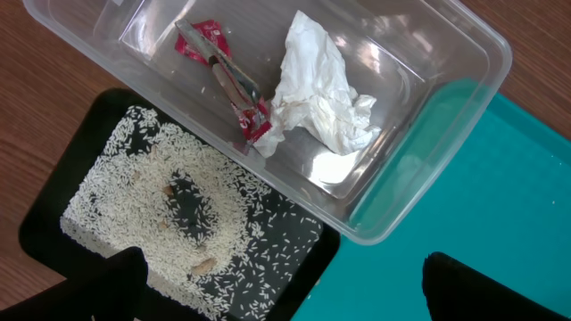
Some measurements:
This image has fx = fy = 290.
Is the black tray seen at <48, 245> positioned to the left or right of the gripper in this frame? Pretty sure it's left.
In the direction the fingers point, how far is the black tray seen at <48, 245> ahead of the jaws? 15.7 centimeters in the pointing direction.
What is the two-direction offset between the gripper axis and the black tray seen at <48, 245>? It's 24.6 centimeters left and 13.7 centimeters down.
